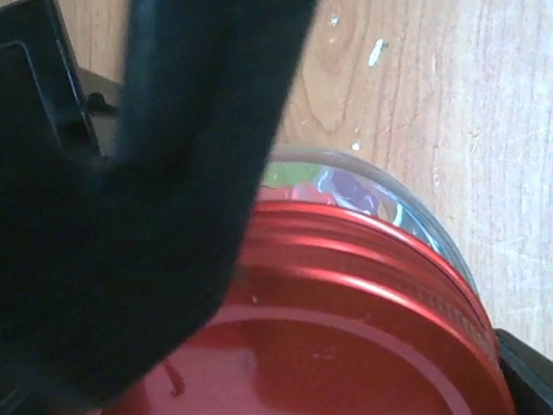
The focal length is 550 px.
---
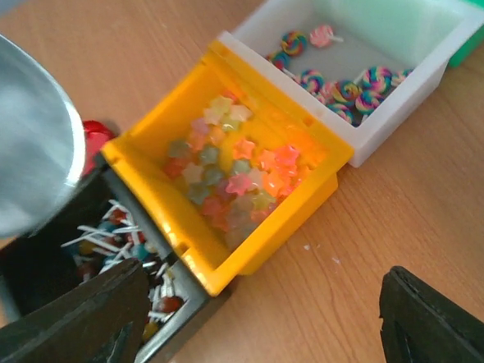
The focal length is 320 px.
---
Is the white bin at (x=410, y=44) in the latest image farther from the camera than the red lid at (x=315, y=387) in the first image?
Yes.
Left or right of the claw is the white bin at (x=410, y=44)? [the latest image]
right
